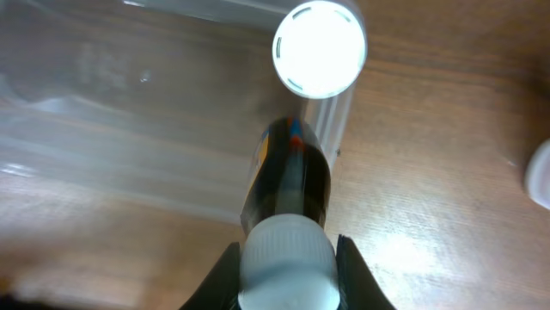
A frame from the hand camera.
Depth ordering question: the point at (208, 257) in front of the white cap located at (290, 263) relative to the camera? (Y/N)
N.
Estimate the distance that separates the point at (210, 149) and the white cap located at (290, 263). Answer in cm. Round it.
21
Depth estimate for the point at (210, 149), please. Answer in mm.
265
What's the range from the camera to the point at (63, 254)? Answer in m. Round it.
0.31
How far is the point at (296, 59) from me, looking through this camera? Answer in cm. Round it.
11
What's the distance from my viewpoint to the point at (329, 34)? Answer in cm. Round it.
10
